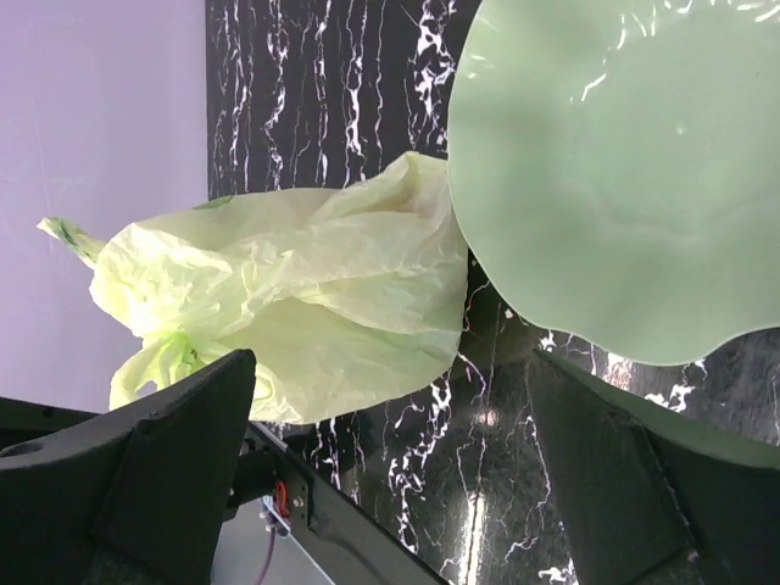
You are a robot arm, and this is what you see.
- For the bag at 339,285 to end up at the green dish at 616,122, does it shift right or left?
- Right
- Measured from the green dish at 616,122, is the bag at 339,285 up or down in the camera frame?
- Down
